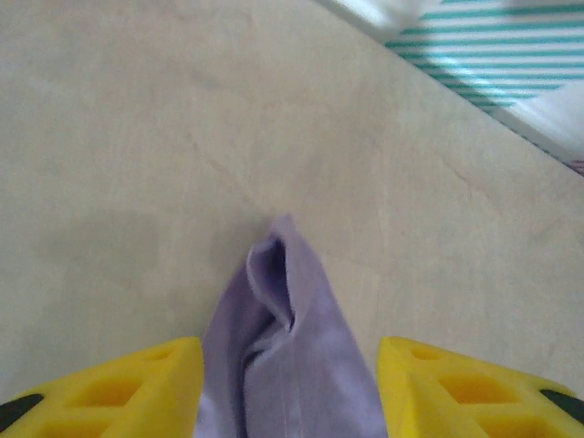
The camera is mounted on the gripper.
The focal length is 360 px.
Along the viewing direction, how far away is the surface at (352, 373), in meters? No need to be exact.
0.15
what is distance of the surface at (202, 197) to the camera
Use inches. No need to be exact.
5
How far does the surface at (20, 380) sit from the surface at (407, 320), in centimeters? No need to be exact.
15
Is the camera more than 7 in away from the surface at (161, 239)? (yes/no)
no
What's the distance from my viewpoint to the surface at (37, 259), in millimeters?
107
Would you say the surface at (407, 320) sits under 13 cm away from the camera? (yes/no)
no
